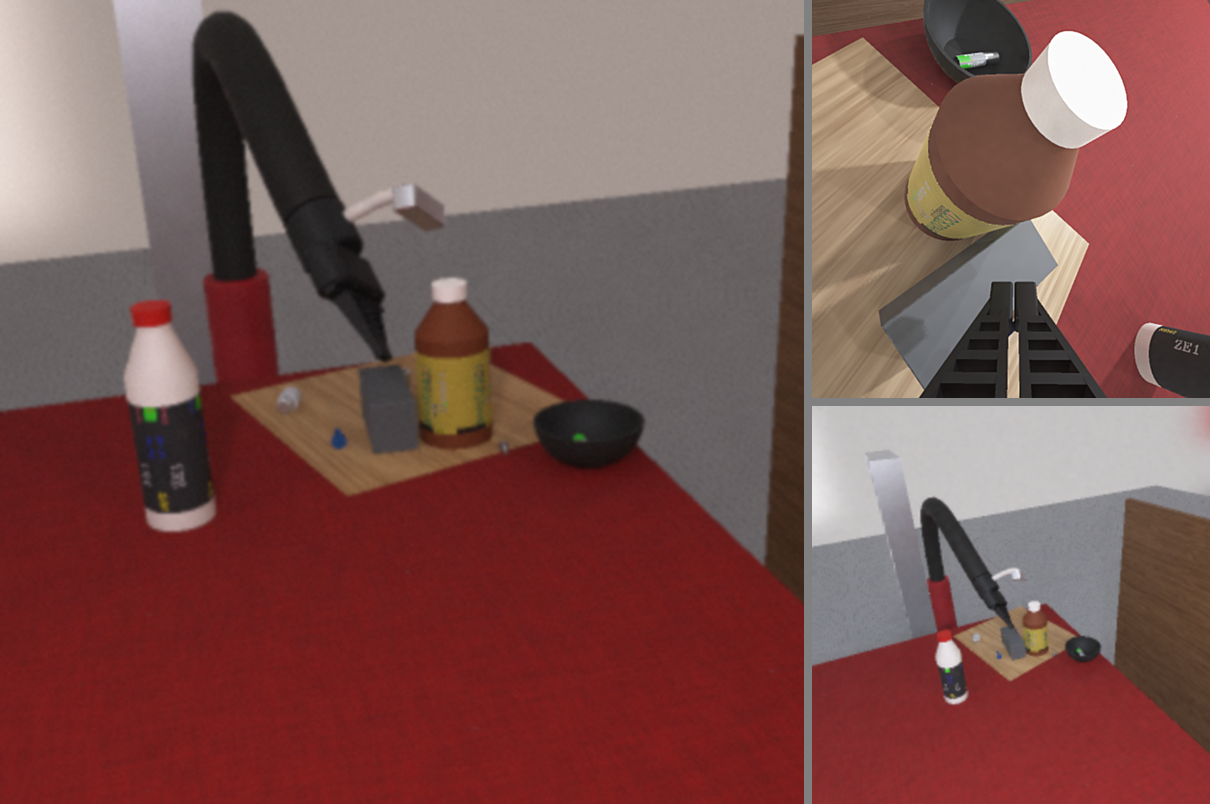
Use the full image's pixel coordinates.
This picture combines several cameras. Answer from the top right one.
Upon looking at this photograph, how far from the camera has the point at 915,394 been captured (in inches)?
5.93

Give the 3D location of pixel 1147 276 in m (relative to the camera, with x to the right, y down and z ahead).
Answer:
(0.158, 0.090, 0.283)

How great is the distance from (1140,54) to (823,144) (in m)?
0.460

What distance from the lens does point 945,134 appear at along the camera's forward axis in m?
0.087

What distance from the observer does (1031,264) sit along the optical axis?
6.19 inches

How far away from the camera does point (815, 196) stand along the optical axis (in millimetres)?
149

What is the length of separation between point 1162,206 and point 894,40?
356 mm

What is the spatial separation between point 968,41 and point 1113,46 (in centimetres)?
25.1

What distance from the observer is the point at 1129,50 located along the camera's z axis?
387mm

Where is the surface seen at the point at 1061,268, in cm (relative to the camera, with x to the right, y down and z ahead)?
(4.7, 6.4, 22.6)

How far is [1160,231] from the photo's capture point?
31.6 cm

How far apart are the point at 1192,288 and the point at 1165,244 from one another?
7.1 centimetres

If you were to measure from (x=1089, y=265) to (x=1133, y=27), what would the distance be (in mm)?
414

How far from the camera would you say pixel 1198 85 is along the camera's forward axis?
1.628 ft

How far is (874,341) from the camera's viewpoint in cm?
14.7

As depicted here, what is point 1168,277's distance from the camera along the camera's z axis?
30.2 cm

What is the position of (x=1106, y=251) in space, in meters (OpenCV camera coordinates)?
(0.102, 0.056, 0.260)
